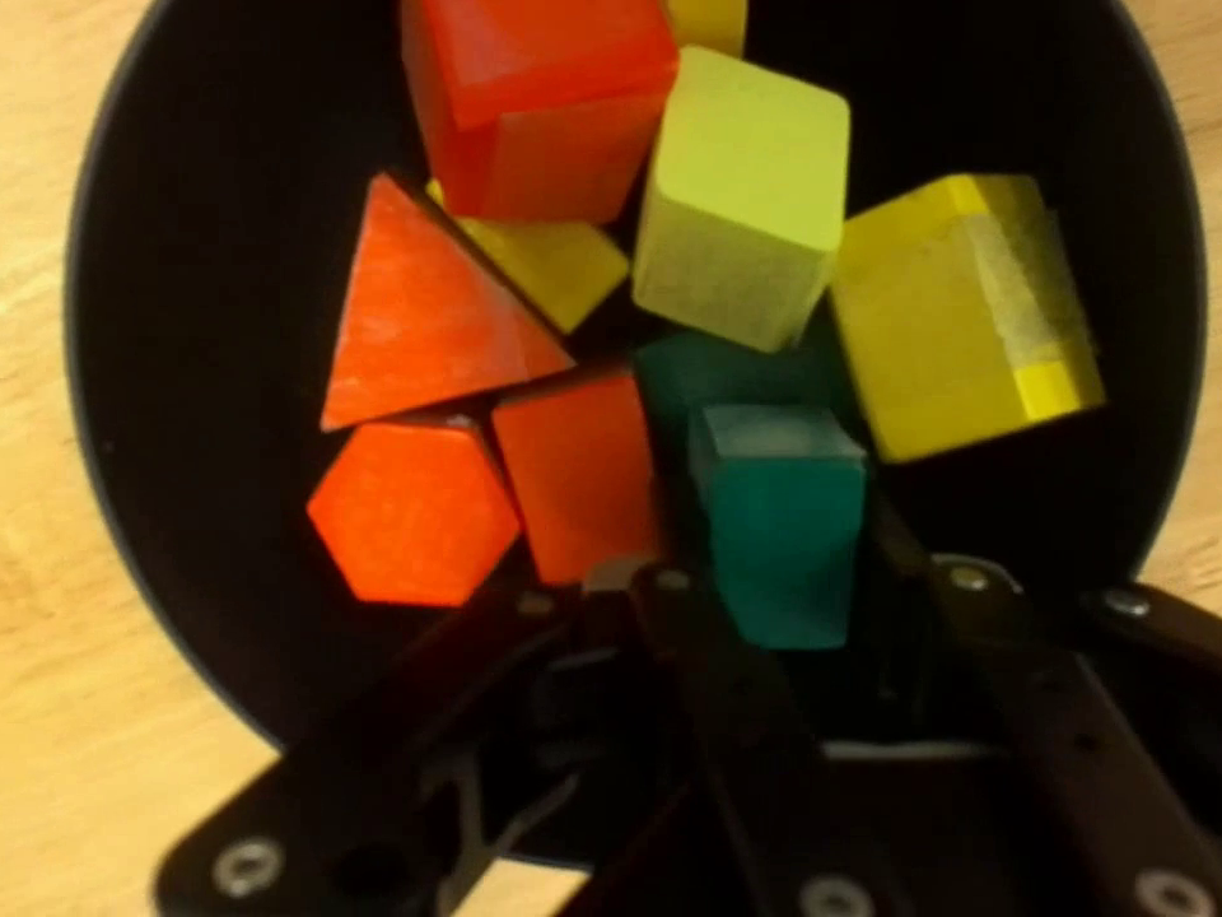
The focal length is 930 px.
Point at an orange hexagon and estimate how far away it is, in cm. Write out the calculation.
Position in the image: (415, 516)
Endpoints: (331, 555), (496, 470)
Size in pixels = √((496 - 331)² + (555 - 470)²) = 186 px
Physical size ≈ 3.6 cm
Distance = focal length · physical size / size in pixels = 930 · 3.6 / 186 = 18.0 cm
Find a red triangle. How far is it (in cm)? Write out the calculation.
Position in the image: (434, 312)
Endpoints: (392, 175), (449, 400)
Size in pixels = √((449 - 392)² + (400 - 175)²) = 232 px
Physical size ≈ 3.9 cm
Distance = focal length · physical size / size in pixels = 930 · 3.9 / 232 = 15.6 cm
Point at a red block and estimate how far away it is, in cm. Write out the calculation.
Position in the image: (581, 473)
Endpoints: (521, 507), (652, 464)
Size in pixels = √((652 - 521)² + (507 - 464)²) = 138 px
Physical size ≈ 2.5 cm
Distance = focal length · physical size / size in pixels = 930 · 2.5 / 138 = 16.8 cm
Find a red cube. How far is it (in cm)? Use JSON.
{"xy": [555, 116], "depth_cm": 13.5}
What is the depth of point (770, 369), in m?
0.169
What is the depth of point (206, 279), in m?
0.162
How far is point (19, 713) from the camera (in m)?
0.238
